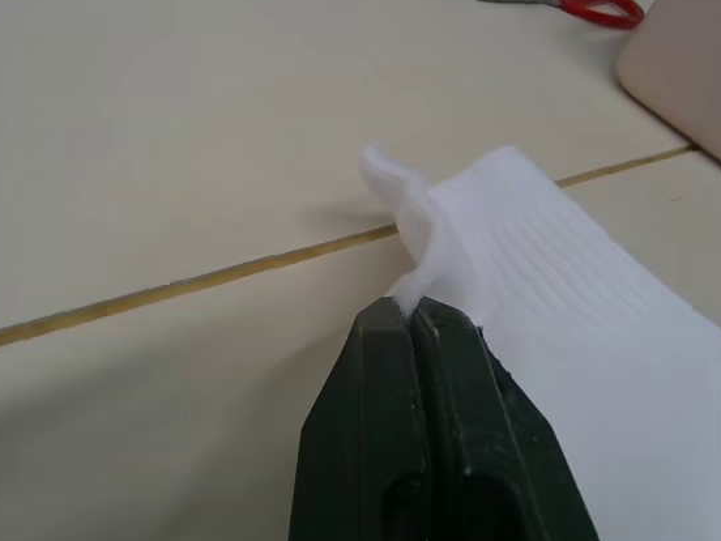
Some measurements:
What's the distance to pixel (94, 339) from the camera position in m?
Answer: 0.105 m
What's the depth to pixel (204, 281) in m?
Answer: 0.120 m
Farther one, pixel (64, 475) or pixel (310, 259)?
Answer: Pixel (310, 259)
Checking: how far is pixel (332, 218) from my camera right now in m?
Answer: 0.142 m
